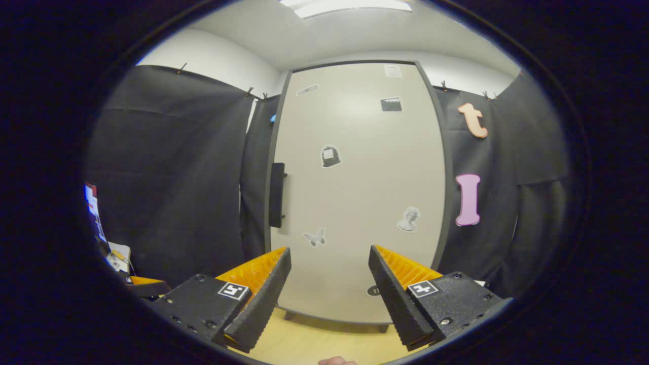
- the spot at (442, 170) depth: 252 millimetres
- the door at pixel (354, 192) depth: 306 millimetres
- the spot at (304, 275) depth: 323 millimetres
- the spot at (404, 205) depth: 274 millimetres
- the spot at (448, 256) depth: 681 millimetres
- the spot at (311, 205) depth: 330 millimetres
- nearer to lens (the spot at (309, 242) / the spot at (446, 93)): the spot at (309, 242)
